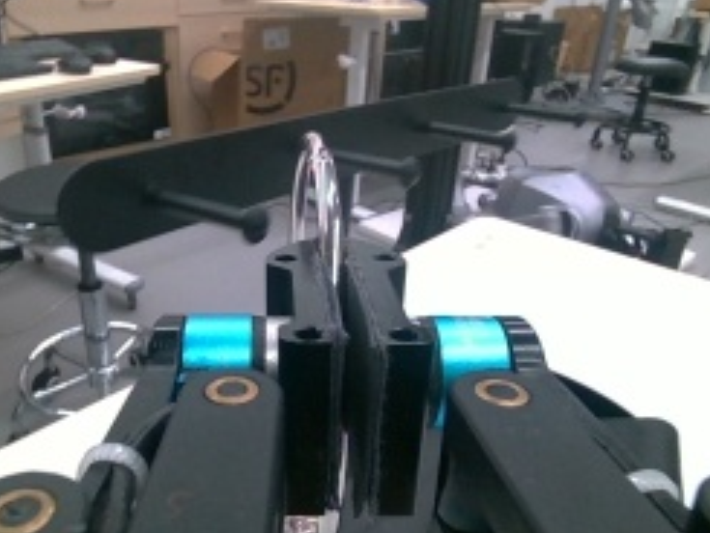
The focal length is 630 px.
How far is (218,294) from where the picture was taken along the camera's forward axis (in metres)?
1.75

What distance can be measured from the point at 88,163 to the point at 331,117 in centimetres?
9.1

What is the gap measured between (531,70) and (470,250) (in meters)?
3.78

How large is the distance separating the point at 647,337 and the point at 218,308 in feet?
4.37

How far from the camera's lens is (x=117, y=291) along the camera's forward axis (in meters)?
1.63

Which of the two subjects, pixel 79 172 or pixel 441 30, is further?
pixel 441 30

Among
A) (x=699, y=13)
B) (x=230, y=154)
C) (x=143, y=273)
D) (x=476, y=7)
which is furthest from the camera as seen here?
(x=699, y=13)

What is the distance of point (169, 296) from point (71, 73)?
0.64 m

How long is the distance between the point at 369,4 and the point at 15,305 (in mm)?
1460

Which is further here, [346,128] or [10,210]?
[10,210]

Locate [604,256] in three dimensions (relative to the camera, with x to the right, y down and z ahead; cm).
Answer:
(23.0, -0.9, 62.2)

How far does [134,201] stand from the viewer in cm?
16.0

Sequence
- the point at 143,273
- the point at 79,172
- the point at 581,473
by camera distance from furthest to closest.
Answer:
the point at 143,273, the point at 79,172, the point at 581,473

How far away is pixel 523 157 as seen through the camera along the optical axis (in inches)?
119.82

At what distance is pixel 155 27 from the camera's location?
244.3 centimetres

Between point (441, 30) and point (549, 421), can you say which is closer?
point (549, 421)

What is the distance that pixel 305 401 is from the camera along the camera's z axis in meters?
0.08

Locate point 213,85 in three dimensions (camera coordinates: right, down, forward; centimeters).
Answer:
(-57.0, -72.1, 247.9)

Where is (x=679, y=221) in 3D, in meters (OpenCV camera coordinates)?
(1.194, -0.164, 2.510)

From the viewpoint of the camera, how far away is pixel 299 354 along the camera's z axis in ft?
0.27

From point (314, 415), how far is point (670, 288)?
55.5 centimetres

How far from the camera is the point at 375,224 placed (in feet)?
7.35

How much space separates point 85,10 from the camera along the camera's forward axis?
219.9cm
